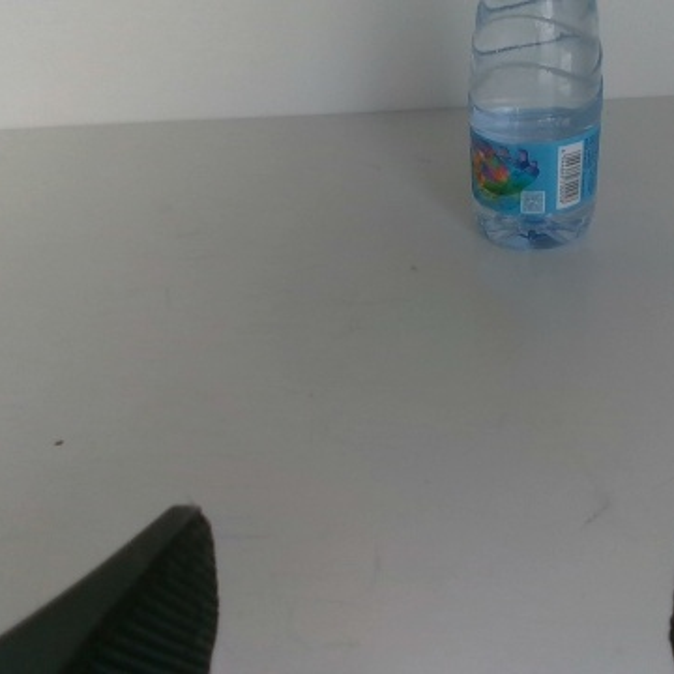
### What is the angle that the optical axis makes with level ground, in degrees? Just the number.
37

